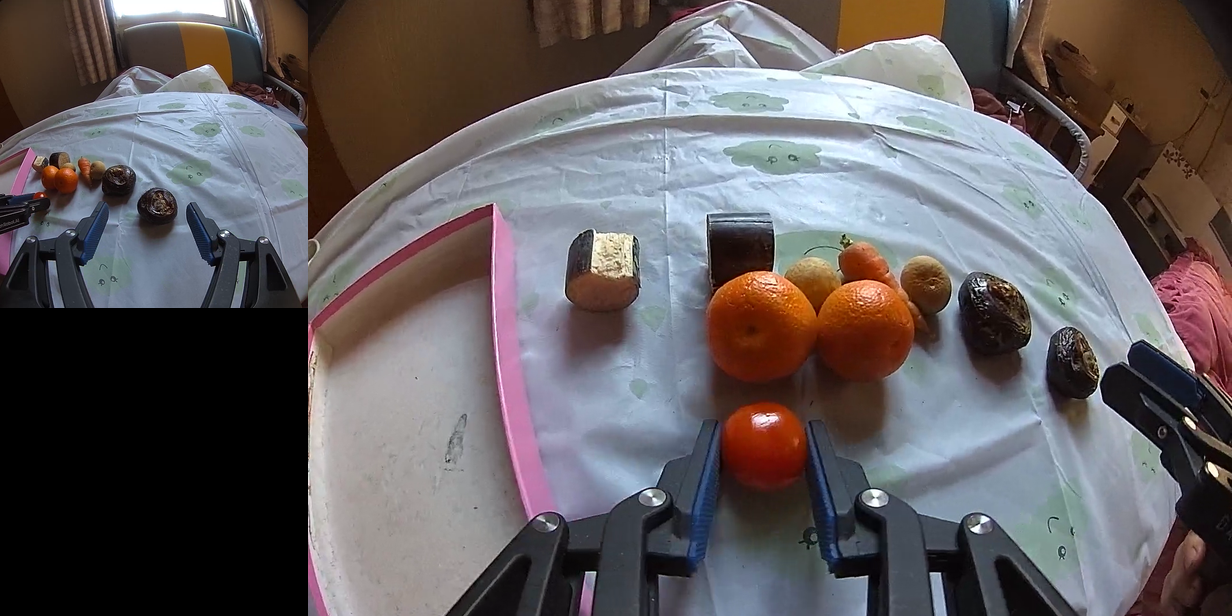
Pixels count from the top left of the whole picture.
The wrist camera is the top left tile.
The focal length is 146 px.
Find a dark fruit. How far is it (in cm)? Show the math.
Position in the image: (157, 205)
Edge pixels: (137, 206), (177, 206)
Span in pixels = 177 - 137 = 40 px
Actual span ≈ 4.4 cm
Depth = focal length * actual span / span in pixels = 146 * 4.4 / 40 = 16.1 cm
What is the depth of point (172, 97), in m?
0.381
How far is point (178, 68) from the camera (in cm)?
81.6
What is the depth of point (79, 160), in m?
0.226
